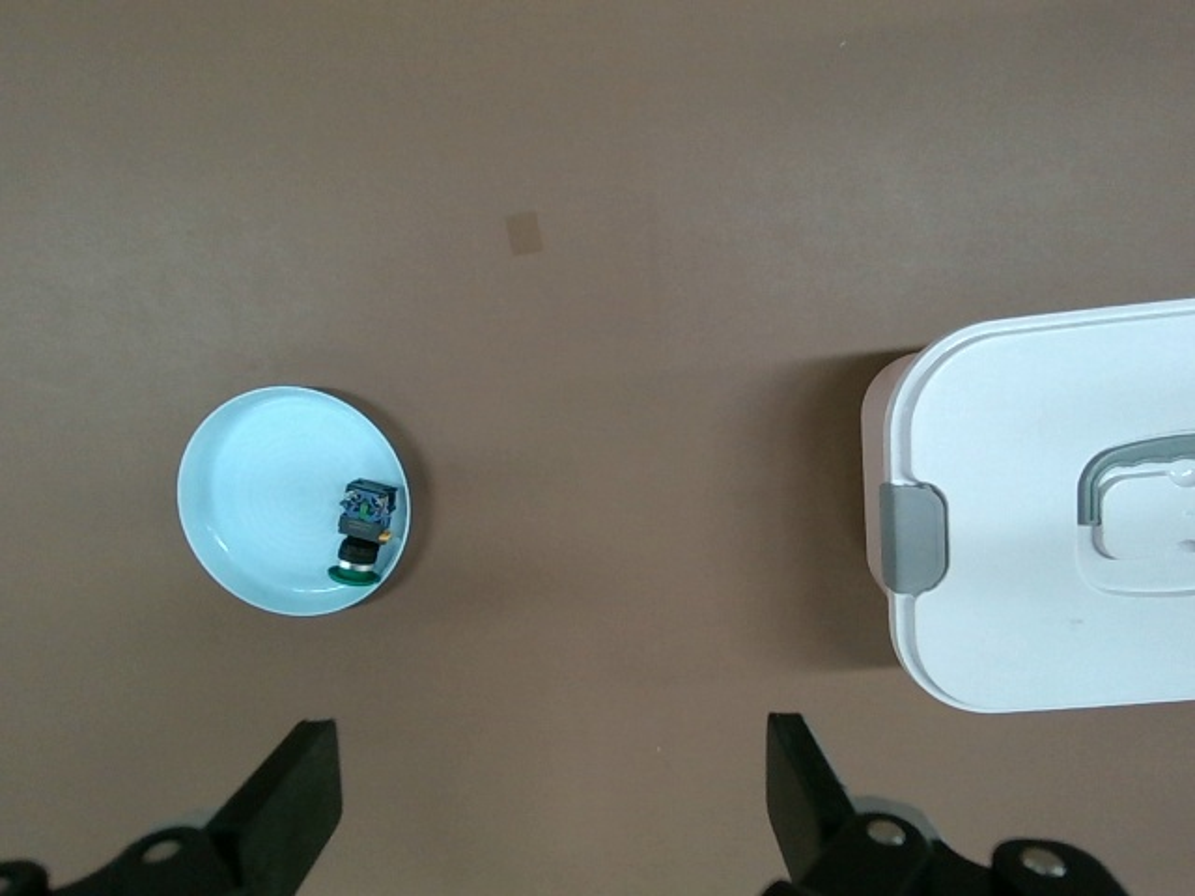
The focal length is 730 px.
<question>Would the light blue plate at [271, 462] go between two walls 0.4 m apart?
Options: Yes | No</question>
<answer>Yes</answer>
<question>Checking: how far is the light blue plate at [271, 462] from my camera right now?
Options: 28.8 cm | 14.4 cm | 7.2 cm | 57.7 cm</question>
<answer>57.7 cm</answer>
